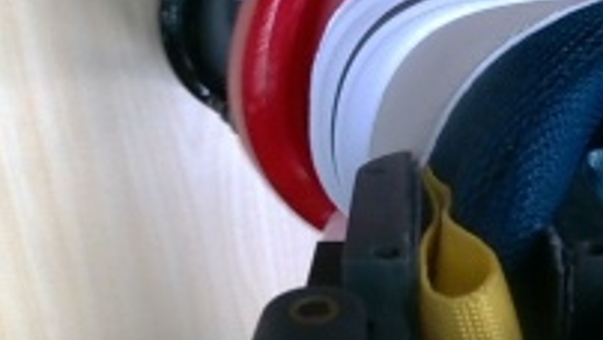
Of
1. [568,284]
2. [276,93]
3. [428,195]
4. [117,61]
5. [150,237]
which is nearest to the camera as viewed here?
[568,284]

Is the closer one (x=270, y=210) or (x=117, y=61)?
(x=117, y=61)

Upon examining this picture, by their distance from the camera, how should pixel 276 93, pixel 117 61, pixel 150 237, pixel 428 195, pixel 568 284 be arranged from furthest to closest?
1. pixel 150 237
2. pixel 117 61
3. pixel 276 93
4. pixel 428 195
5. pixel 568 284

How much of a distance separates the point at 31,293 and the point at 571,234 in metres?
0.508

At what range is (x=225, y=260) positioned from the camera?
0.555 metres

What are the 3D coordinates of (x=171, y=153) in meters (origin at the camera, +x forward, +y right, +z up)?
(0.518, -0.096, 0.013)

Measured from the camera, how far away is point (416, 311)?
0.080 m

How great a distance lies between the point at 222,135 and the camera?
0.524 m

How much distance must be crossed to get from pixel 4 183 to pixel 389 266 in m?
0.468

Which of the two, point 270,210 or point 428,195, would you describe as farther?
point 270,210

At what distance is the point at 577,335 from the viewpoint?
0.075 metres

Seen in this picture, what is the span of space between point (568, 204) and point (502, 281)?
0.052ft

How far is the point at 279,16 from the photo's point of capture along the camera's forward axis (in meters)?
0.196

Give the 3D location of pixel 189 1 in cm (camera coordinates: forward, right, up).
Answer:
(38.5, -6.2, 9.6)

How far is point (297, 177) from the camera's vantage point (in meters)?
0.211

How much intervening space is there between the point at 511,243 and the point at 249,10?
0.137m

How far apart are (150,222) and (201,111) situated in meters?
0.095

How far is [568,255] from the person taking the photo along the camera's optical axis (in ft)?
0.244

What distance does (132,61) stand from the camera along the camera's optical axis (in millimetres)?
491

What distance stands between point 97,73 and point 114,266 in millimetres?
151

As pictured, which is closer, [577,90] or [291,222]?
[577,90]

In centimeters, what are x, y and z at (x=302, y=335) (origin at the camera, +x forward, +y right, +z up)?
(6.8, 0.0, -1.7)

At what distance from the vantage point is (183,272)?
0.549m
